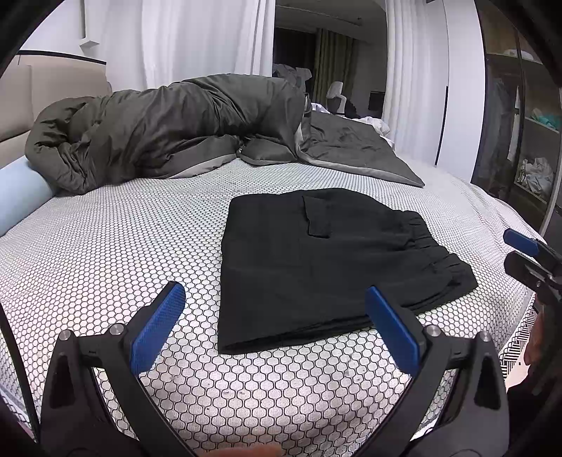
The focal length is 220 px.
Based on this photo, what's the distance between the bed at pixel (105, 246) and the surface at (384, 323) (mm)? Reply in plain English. Roughly 346 mm in a straight line.
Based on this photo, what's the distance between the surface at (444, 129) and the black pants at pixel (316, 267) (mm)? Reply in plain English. Roughly 2595 mm in a straight line.
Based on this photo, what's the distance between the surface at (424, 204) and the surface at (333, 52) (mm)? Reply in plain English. Roughly 4186 mm in a straight line.
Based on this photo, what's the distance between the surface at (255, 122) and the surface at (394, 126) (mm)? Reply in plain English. Roughly 1780 mm in a straight line.
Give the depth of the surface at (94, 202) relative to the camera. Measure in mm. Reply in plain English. I'd say 394 mm.
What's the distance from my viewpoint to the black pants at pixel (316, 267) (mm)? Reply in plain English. Estimated at 203 mm.
